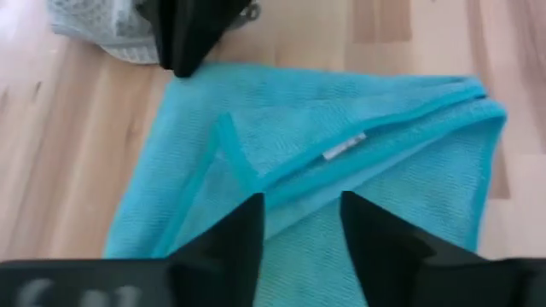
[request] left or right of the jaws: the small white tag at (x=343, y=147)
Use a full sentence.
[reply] The lateral correction needed for the small white tag at (x=343, y=147) is to the right.
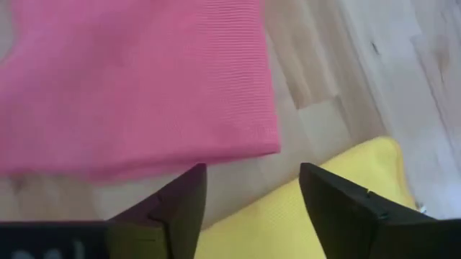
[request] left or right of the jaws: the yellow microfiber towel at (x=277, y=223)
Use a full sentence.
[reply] The lateral correction needed for the yellow microfiber towel at (x=277, y=223) is to the right.
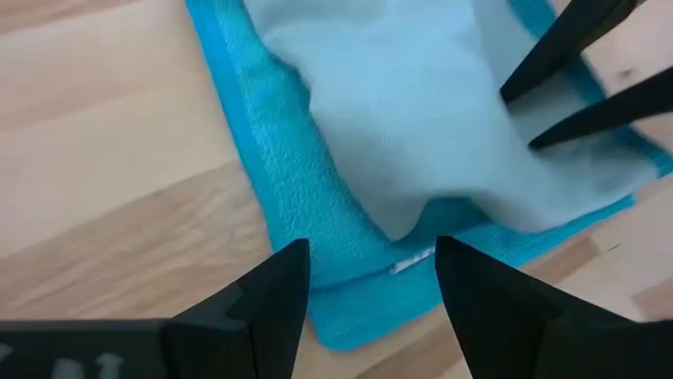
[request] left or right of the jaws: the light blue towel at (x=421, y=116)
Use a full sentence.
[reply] The lateral correction needed for the light blue towel at (x=421, y=116) is to the right.
